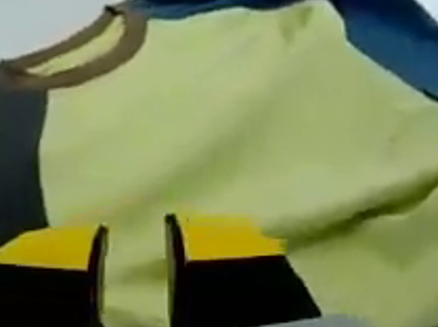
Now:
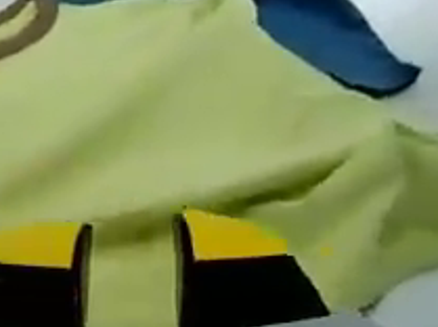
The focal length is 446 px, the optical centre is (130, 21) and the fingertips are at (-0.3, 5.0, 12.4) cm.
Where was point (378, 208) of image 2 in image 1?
out of view
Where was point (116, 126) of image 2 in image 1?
[221, 145]
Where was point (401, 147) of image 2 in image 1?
out of view
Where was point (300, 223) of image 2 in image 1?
[403, 236]
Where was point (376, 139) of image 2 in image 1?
out of view
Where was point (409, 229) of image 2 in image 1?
out of view
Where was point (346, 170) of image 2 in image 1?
out of view
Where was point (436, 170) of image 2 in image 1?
out of view
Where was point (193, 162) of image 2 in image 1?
[300, 178]
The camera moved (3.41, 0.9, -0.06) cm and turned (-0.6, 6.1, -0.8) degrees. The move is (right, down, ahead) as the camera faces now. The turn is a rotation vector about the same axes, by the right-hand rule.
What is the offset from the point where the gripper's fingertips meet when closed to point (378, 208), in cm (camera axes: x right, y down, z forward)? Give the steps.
Same point in image 1: out of view, so can't triangulate
Estimated depth ≈ 16.3 cm
Right of the camera ≈ 11.1 cm
Down from the camera ≈ 8.3 cm
From the fingertips = (right, down, depth) − fingertips = (11.1, 8.3, 16.3) − (-0.3, 5.0, 12.4) = (11.4, 3.3, 3.9) cm
Would closing now pinch that exact spot? no
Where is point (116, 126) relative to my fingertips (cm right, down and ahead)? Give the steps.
Same point in image 1: (221, 145)
Lens distortion: too large to triangulate
Estimated depth ≈ 25.1 cm
Right of the camera = (x − centre x) × depth / focal length = (116 − 130) × 25.1 / 446 = -0.8 cm
Down from the camera = (y − centre y) × depth / focal length = (126 − 21) × 25.1 / 446 = 5.9 cm
From the fingertips = (right, down, depth) − fingertips = (-0.8, 5.9, 25.1) − (-0.3, 5.0, 12.4) = (-0.5, 0.9, 12.7) cm
Would closing now pinch that exact spot? no
